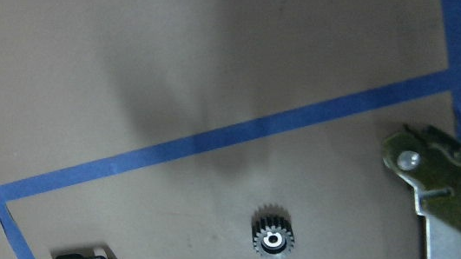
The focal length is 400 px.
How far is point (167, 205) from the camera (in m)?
0.209
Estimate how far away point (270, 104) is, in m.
0.187
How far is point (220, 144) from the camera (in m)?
0.196
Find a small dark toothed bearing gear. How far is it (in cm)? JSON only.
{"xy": [272, 232], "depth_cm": 20.5}
